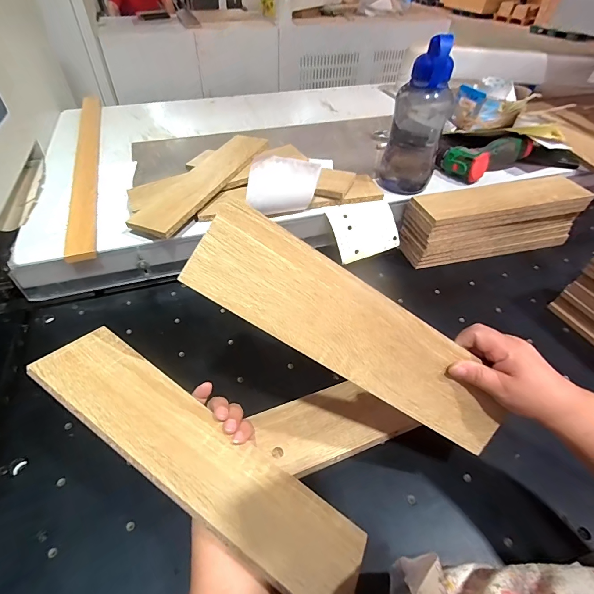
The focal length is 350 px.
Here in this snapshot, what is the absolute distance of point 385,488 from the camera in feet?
1.457

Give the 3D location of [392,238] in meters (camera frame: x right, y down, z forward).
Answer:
(0.197, -0.121, 0.727)

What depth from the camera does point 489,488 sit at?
454mm

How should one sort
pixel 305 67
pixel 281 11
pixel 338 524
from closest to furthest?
pixel 338 524 → pixel 281 11 → pixel 305 67

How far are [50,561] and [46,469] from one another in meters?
0.109

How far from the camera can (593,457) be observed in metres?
0.327

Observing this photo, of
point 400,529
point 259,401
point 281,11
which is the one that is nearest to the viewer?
point 400,529

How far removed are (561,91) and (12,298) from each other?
172.9cm

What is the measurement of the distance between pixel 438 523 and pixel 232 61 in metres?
2.272

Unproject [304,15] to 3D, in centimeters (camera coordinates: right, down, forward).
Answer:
(4.0, -170.1, 208.1)

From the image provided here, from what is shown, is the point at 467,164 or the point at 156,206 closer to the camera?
the point at 156,206

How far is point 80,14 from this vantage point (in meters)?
1.441

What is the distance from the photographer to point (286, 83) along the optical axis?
7.050ft

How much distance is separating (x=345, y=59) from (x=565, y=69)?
4.731ft

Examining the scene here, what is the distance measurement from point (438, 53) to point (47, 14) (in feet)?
5.289

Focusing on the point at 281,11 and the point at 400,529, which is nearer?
the point at 400,529

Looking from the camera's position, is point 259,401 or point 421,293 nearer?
point 259,401

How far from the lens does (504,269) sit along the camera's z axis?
2.495 feet

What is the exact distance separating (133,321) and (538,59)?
1.376 metres

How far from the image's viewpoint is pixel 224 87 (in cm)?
201.3

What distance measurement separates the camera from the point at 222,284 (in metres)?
0.315

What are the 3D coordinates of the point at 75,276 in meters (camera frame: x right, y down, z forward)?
(-0.389, -0.036, 0.595)

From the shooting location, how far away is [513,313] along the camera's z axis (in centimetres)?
67.0
